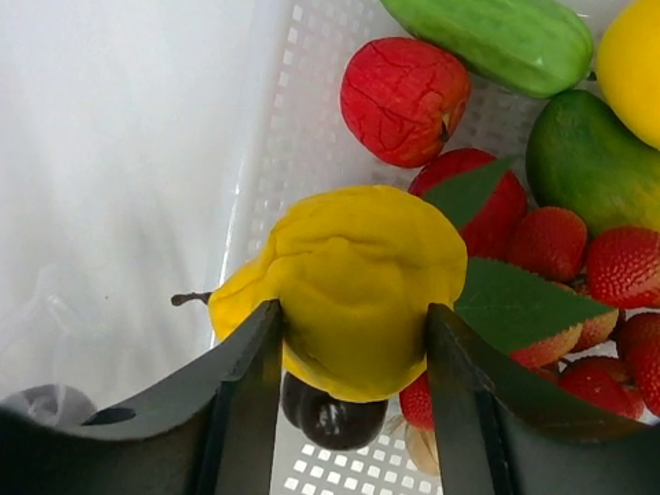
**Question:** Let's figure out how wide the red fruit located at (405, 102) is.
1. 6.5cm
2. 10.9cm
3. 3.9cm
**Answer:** 1

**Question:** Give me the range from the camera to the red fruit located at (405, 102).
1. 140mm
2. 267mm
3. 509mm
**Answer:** 2

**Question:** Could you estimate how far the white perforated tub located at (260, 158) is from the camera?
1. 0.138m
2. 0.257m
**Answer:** 2

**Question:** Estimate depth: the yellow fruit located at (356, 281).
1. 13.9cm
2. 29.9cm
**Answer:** 1

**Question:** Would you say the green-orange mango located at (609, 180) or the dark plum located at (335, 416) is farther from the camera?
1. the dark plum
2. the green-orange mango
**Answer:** 1

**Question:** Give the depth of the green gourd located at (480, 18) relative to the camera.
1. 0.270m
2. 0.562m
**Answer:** 1

